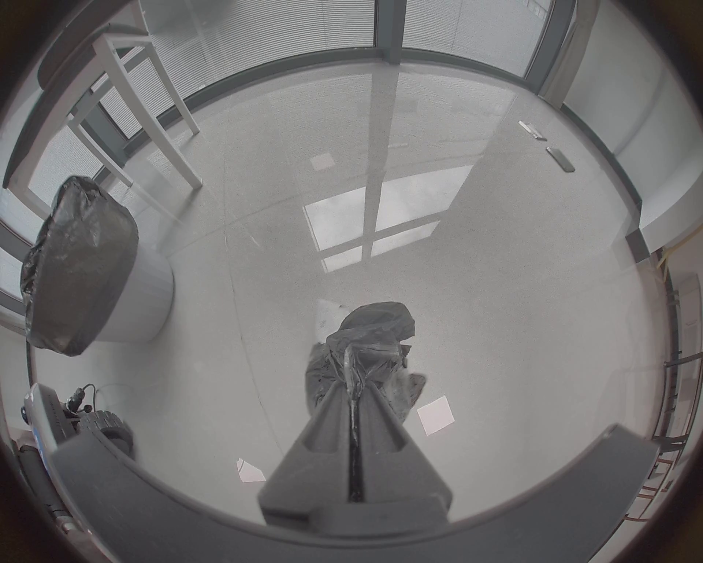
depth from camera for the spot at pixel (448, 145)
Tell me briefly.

369mm from the camera.

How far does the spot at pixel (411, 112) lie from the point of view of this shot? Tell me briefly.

418mm, roughly.

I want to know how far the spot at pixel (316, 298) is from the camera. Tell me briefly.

266mm or so.

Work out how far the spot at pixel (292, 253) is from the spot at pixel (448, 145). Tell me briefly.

The distance is about 444mm.

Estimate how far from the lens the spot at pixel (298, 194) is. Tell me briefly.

Depth: 324mm.

